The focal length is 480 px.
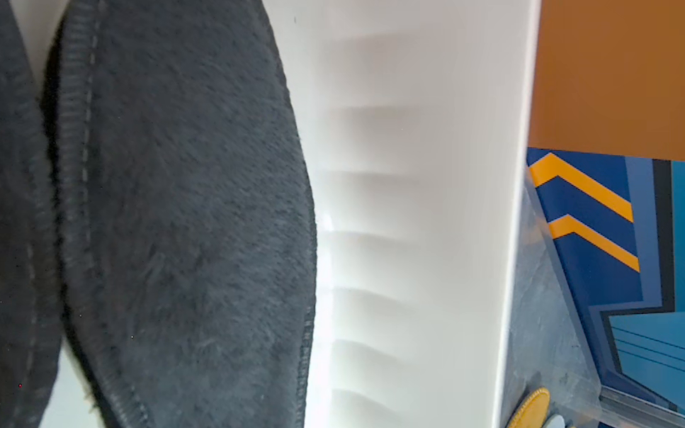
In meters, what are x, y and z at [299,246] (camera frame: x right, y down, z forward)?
(-0.015, 0.010, 0.158)

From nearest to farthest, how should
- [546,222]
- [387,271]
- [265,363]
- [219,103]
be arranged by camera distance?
[219,103], [265,363], [387,271], [546,222]

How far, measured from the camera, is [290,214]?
0.152 metres

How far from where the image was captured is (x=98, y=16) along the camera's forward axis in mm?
98

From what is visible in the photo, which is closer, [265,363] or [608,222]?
[265,363]

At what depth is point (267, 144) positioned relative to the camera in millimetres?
141

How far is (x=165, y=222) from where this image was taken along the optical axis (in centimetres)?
11.5

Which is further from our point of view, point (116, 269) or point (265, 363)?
point (265, 363)

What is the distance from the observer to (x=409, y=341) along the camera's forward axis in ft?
0.592

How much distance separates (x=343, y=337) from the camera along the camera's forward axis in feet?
0.641

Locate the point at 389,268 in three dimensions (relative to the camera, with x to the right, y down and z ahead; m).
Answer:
(0.017, 0.019, 0.179)

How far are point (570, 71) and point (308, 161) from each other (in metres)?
0.205

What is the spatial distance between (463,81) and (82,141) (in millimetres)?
108

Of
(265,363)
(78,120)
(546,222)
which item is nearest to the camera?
(78,120)

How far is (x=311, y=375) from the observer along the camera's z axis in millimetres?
195

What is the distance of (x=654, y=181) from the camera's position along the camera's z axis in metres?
0.343

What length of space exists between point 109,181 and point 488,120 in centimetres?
10.7

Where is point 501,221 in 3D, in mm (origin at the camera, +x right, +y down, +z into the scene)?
(49, 2, 152)

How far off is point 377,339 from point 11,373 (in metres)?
0.126

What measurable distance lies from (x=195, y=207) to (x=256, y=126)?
0.029 m

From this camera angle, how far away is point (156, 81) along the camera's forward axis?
0.359ft

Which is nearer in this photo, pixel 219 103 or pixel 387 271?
pixel 219 103
